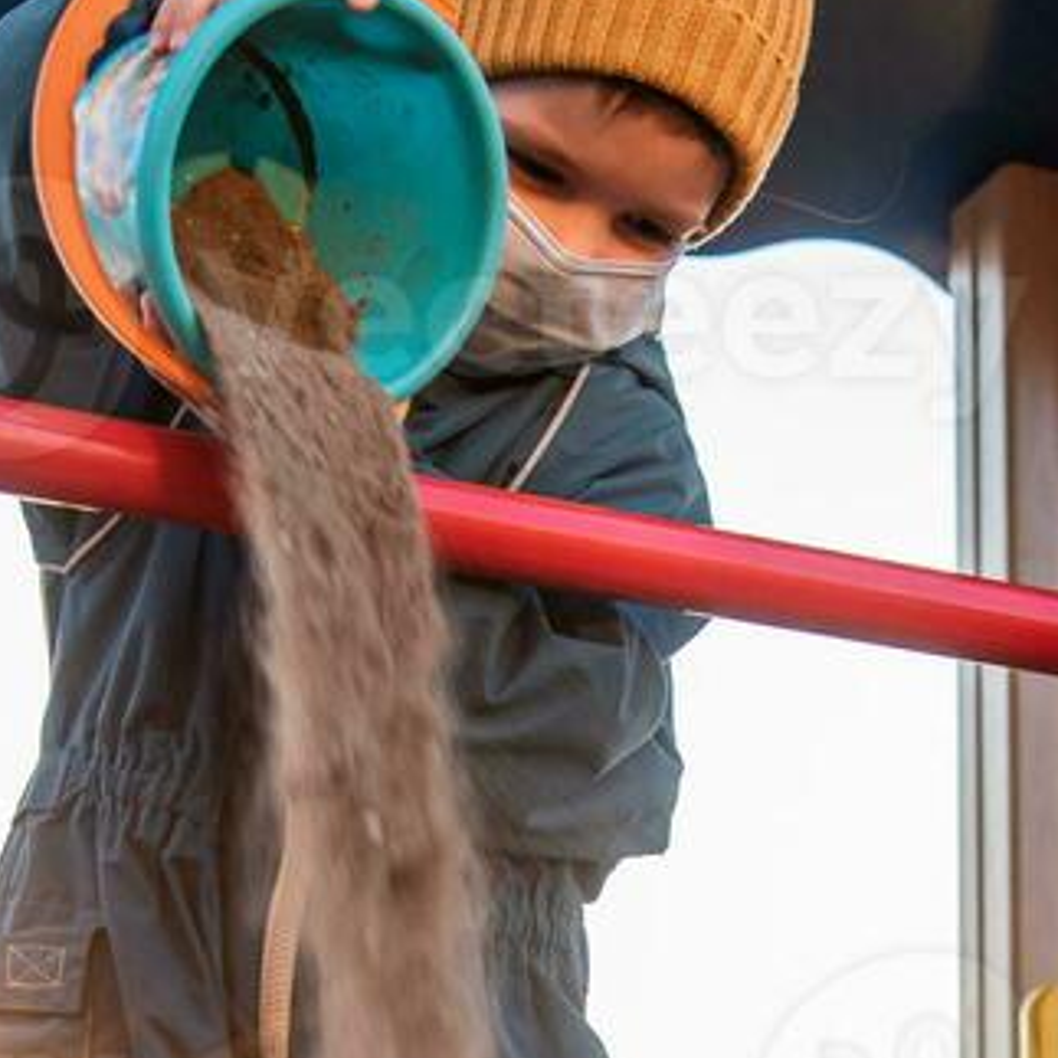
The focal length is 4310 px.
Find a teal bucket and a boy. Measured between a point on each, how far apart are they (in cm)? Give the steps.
Teal bucket: pixel (316, 152), depth ≈ 166.9 cm
Boy: pixel (207, 1039), depth ≈ 175.9 cm
Offset across the image ≈ 34.5 cm
Depth offset = 175.9 - 166.9 = 9.0 cm
Distance = √(offset across the image² + depth offset²) = √(34.5² + 9.0²) = 35.7 cm
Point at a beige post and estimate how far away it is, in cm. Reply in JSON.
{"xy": [1017, 951], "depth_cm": 293.3}
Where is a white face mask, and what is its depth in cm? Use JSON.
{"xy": [558, 302], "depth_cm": 189.3}
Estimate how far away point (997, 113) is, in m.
2.969
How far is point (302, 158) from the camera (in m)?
1.676
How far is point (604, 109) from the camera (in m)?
1.964
